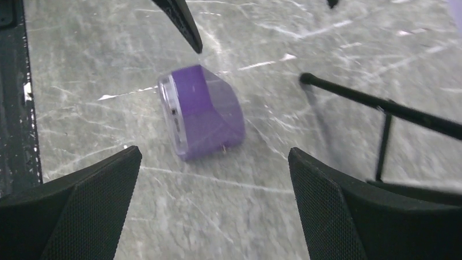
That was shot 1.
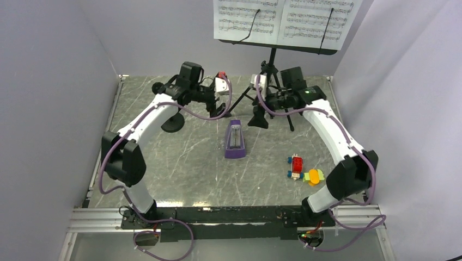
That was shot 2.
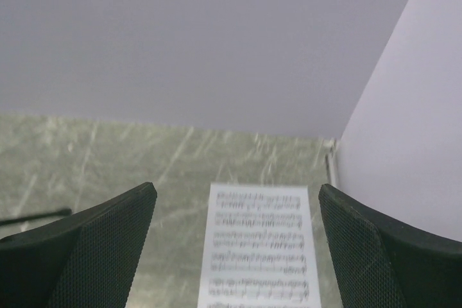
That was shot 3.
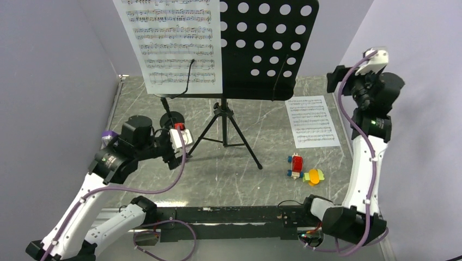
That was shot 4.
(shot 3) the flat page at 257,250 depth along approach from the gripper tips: 11.7 centimetres
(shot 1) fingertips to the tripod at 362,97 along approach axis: 11.8 centimetres
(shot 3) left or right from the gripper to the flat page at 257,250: right
